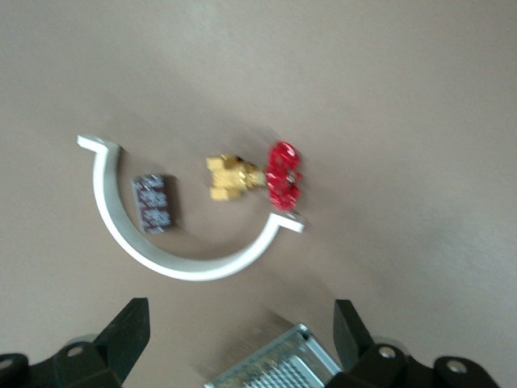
1. What does the spare capacitor near (154, 203) measure lengthwise?
around 49 millimeters
2. is the spare capacitor near (154, 203) over 58 millimeters wide
(Y/N)
N
3. Let me know the depth of the brass valve near (251, 177).
around 242 millimeters
